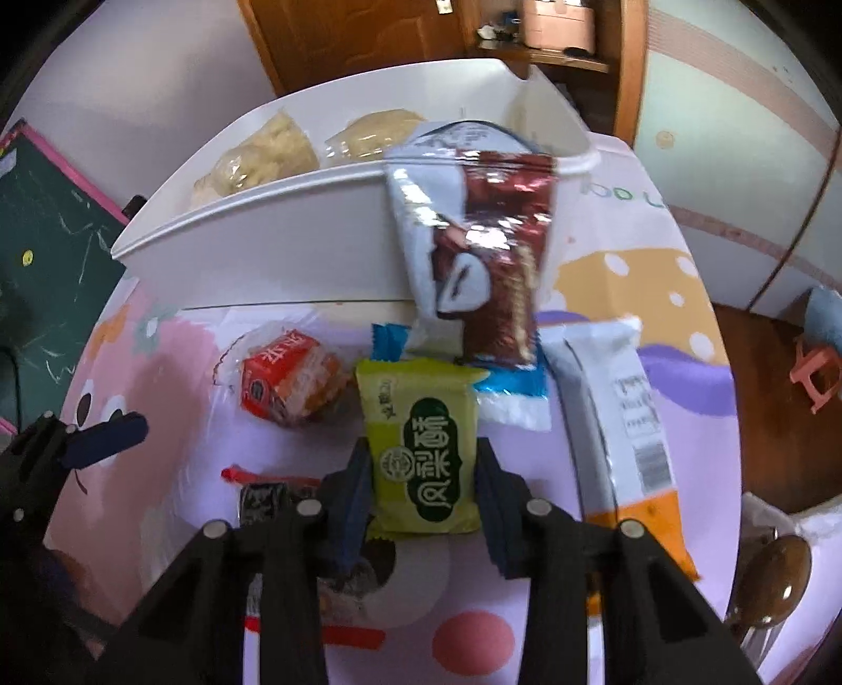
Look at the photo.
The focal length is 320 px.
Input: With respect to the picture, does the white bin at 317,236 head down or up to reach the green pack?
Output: Down.
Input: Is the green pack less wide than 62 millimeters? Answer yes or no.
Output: Yes.
